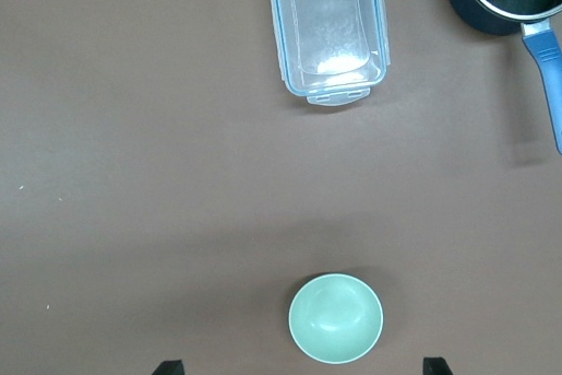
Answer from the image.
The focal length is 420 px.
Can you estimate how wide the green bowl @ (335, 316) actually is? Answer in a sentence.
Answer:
The breadth of the green bowl @ (335, 316) is about 13.7 cm.
